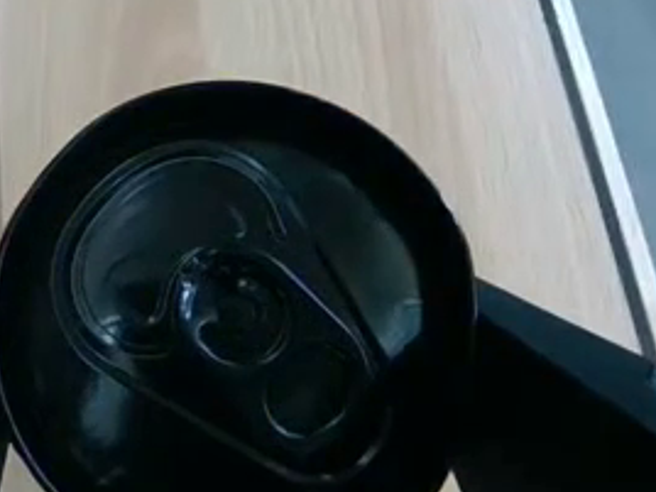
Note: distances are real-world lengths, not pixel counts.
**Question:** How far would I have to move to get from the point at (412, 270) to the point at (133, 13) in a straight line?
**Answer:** 200 mm

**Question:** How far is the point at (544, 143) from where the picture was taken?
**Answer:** 289 mm

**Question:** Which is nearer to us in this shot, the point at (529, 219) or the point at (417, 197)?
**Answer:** the point at (417, 197)

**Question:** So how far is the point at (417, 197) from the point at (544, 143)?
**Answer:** 206 mm

